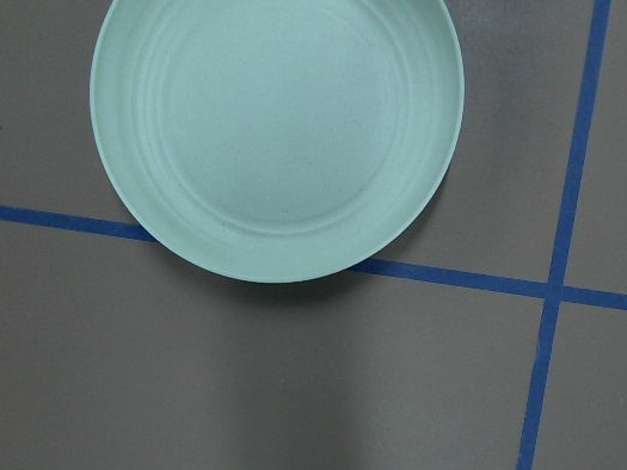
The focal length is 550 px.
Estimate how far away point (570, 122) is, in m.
0.35
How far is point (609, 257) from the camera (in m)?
0.36
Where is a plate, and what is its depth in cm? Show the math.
Location: (276, 136)
Edge pixels: (96, 141), (456, 141)
Size in the image = 456 - 96 = 360 px
Real size: about 22.1 cm
Depth = focal length * real size / size in the image = 550 * 22.1 / 360 = 33.8 cm
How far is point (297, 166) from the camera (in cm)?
35.9
